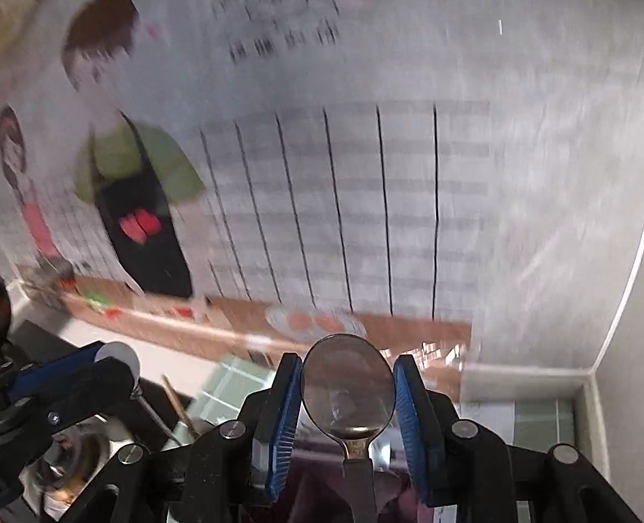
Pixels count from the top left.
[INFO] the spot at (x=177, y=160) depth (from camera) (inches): 12.6
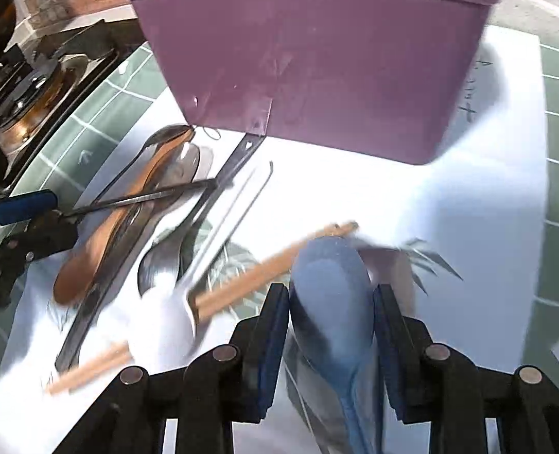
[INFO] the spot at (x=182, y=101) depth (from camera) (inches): 7.7
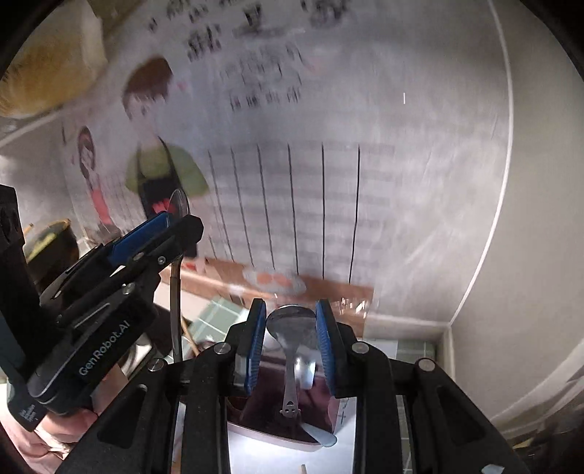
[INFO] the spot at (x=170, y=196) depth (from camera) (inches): 14.4
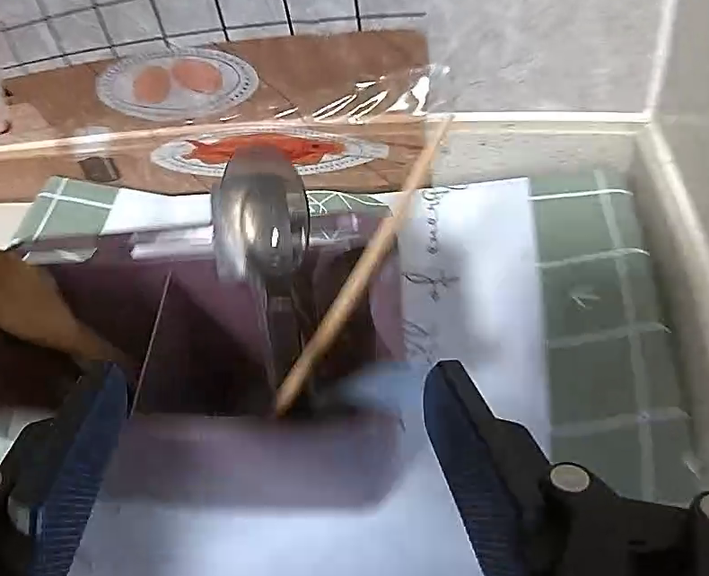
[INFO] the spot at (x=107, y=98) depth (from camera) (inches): 13.5
